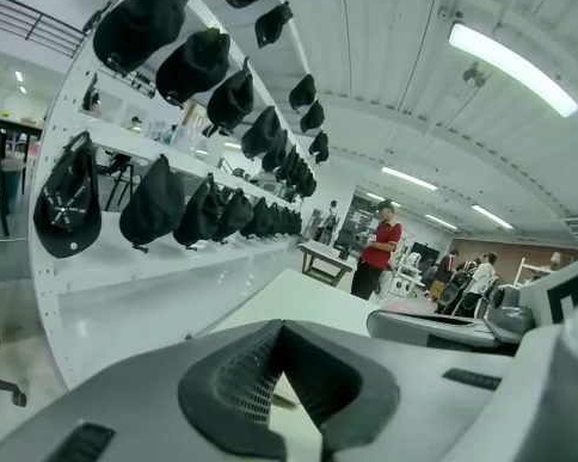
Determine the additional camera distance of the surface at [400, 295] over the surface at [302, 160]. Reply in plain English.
Approximately 2.48 meters.
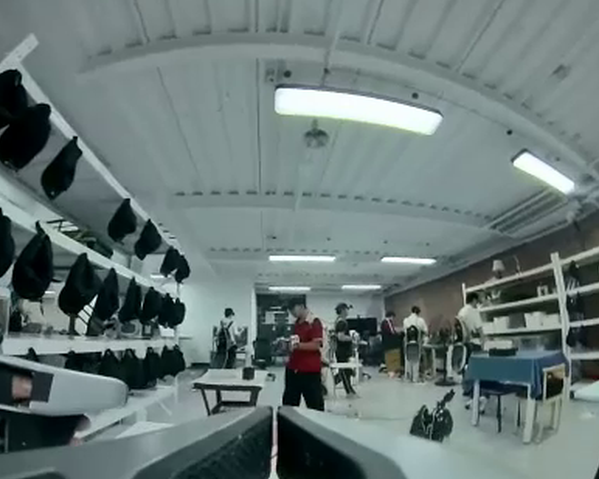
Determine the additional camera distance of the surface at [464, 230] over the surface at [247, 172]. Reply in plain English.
Approximately 1.28 meters.
